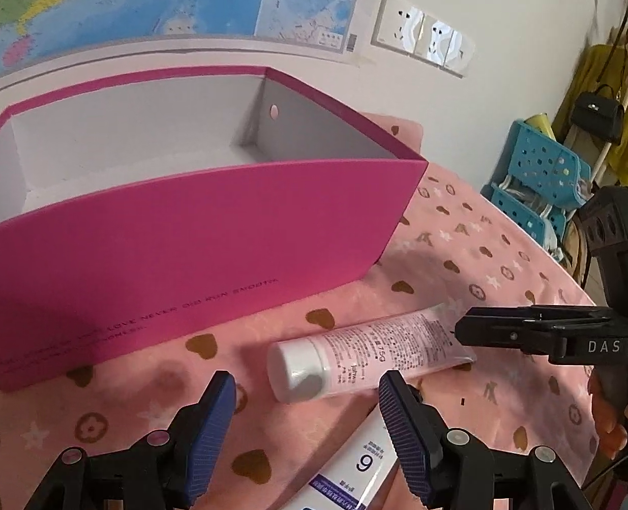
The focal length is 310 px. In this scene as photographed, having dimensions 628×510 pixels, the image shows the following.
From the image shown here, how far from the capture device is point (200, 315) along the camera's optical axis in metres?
0.17

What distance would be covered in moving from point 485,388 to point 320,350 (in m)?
0.13

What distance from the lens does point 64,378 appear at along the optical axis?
0.13 meters

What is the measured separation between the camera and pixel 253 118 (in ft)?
1.13

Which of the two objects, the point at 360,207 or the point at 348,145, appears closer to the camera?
the point at 360,207

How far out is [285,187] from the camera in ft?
0.45

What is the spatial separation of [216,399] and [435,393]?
0.457ft

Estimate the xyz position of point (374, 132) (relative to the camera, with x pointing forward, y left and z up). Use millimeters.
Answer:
(214, -44, 90)

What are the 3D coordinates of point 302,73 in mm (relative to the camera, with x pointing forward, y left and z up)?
(369, 13, 243)

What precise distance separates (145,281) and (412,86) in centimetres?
51.6

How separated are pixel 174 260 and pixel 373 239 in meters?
0.13

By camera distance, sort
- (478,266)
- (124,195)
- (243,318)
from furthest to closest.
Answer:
(478,266) > (243,318) > (124,195)

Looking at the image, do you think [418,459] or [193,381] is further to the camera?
[193,381]

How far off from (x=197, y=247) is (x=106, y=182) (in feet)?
0.72

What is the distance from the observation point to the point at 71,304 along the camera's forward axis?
4.26 inches

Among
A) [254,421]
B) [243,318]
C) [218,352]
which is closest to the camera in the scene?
[254,421]

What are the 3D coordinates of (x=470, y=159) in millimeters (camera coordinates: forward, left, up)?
(700, -391, 251)

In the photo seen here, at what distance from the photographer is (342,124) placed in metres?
0.24

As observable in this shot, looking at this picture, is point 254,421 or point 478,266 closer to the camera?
point 254,421

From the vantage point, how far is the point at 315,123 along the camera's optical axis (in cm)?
26.8

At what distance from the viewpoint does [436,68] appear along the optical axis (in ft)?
1.51

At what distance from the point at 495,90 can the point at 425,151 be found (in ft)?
0.85

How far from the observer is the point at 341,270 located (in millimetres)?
217
